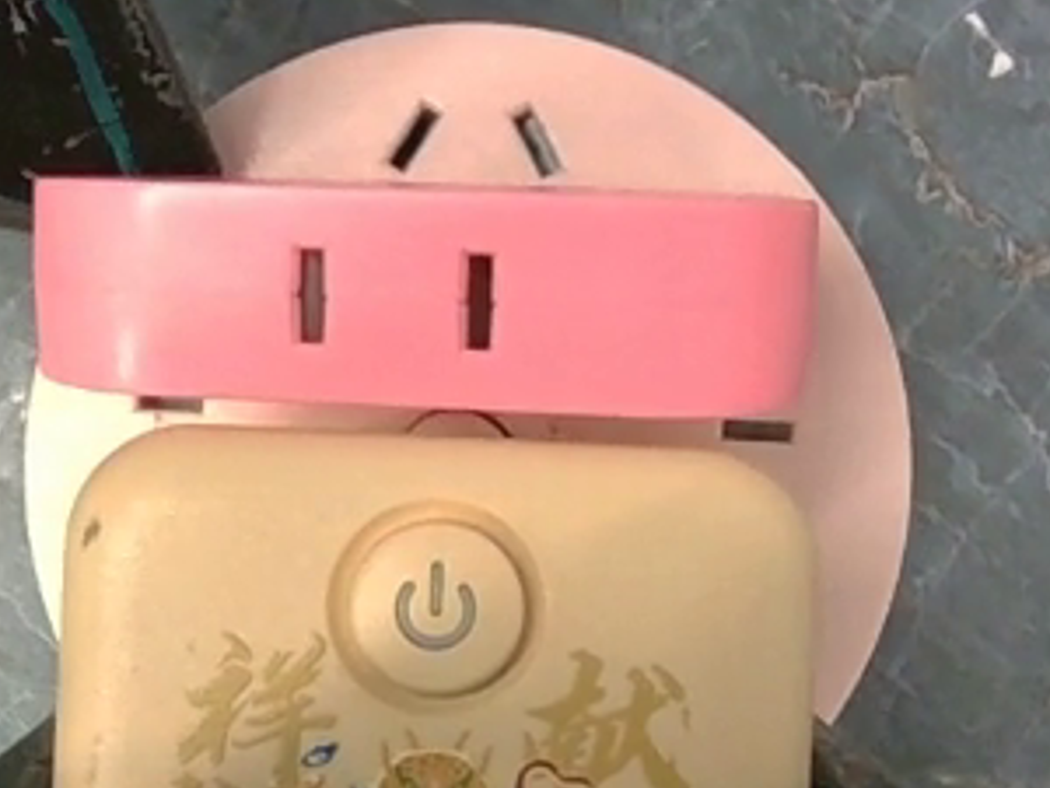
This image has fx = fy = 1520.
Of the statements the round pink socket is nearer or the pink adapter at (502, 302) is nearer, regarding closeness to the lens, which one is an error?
The round pink socket is nearer

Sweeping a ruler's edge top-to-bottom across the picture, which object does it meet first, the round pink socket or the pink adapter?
The round pink socket

